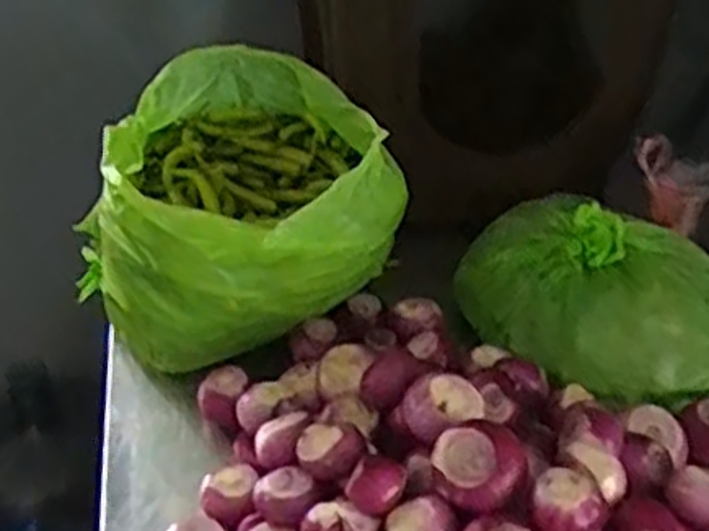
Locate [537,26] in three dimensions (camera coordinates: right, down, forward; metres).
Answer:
(0.186, -0.244, 1.033)

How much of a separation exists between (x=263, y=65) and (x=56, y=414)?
26.14 inches

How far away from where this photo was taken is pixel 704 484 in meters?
0.679

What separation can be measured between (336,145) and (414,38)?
0.131 meters

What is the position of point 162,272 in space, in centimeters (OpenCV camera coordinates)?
(-14.9, 0.6, 77.5)

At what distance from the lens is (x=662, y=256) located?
83.5cm

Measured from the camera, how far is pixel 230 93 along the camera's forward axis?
889mm

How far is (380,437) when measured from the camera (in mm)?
759

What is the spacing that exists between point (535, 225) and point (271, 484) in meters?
0.343

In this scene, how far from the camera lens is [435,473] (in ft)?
2.211

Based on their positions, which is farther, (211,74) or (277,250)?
(211,74)

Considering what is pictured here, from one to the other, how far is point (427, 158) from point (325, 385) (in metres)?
0.309

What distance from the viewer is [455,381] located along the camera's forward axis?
2.303 feet

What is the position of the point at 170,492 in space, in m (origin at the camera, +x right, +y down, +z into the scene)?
(-0.141, 0.174, 0.765)

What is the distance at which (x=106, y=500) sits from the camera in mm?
759

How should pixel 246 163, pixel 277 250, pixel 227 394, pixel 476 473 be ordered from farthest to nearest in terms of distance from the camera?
pixel 246 163, pixel 227 394, pixel 277 250, pixel 476 473

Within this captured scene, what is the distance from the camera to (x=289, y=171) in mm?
865

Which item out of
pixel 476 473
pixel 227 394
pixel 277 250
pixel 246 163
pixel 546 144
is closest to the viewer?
pixel 476 473

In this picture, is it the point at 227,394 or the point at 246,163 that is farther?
the point at 246,163

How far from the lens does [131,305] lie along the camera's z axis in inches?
32.80

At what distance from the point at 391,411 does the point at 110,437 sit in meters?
0.236

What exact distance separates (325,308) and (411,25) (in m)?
0.263

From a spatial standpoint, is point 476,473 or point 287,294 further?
point 287,294
